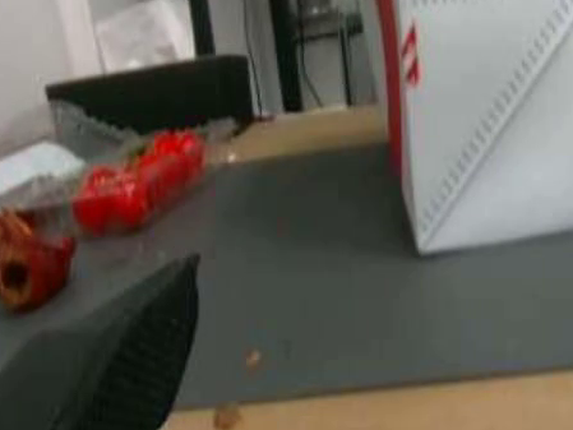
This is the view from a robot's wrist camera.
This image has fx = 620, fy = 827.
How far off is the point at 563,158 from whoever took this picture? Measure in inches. 11.8
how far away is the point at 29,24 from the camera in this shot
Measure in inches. 35.8
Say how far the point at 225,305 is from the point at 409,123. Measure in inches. 4.6
